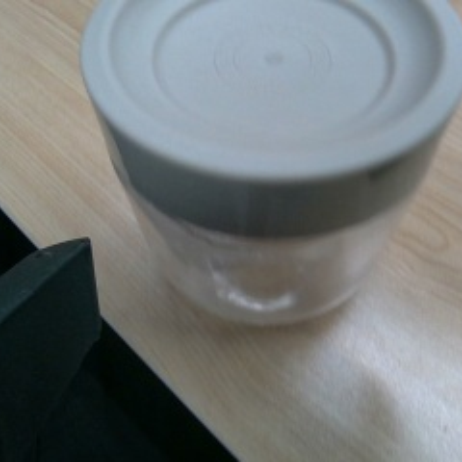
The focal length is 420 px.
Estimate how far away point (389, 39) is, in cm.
8.9
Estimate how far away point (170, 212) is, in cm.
8.3
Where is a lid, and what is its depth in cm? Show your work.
Pixel: (272, 101)
Endpoints: (102, 117), (449, 117)
Span in the image = 449 - 102 = 347 px
Actual span: about 6.2 cm
Distance from the camera = focal length * actual span / span in the image = 420 * 6.2 / 347 = 7.5 cm
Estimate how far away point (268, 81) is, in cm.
8.6
